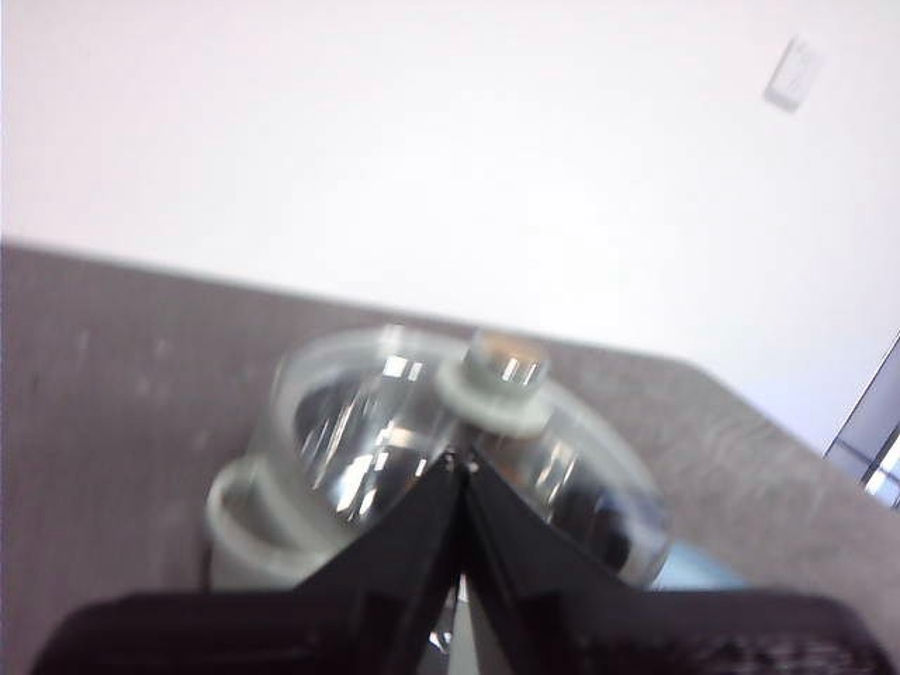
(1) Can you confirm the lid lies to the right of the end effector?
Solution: No.
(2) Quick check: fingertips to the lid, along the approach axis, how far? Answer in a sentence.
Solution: In the pointing direction, the distance still to close between the jaws and the lid is 244 millimeters.
